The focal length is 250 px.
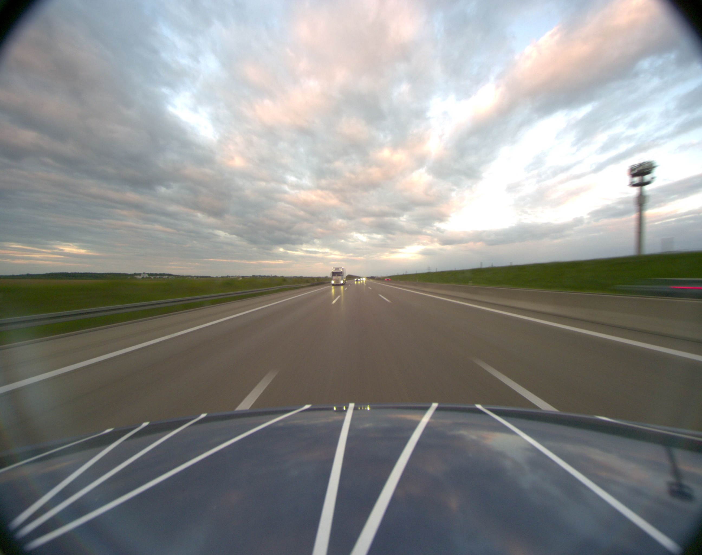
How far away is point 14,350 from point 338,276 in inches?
1868

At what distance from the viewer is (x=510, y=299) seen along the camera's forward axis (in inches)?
441

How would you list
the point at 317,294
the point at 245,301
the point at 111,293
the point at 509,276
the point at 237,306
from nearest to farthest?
the point at 111,293, the point at 237,306, the point at 245,301, the point at 317,294, the point at 509,276

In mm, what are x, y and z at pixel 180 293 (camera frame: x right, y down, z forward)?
(-11528, 862, 16509)

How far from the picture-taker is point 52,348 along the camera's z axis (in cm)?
655

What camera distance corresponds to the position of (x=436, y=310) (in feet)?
38.1

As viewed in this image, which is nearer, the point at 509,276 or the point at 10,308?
the point at 10,308

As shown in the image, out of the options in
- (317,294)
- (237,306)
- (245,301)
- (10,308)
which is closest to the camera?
(10,308)

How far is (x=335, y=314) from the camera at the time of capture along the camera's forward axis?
11103 mm

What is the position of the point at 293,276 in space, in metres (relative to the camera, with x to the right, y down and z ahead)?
(-11.60, -0.66, 48.79)

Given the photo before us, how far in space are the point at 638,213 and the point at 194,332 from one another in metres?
112

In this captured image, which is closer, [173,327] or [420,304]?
[173,327]

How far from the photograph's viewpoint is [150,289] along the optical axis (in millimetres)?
14634

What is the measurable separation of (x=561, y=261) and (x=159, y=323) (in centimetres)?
5291

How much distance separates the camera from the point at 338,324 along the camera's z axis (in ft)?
29.2

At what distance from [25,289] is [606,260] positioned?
52.6 metres

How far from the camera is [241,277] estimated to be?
27499mm

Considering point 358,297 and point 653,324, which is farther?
point 358,297

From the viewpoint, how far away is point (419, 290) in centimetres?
2640

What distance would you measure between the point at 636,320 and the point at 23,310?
18.8 meters

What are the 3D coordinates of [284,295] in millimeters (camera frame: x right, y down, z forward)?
(-6817, 1524, 24821)

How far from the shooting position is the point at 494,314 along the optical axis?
10127mm

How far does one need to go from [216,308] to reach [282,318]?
727 centimetres
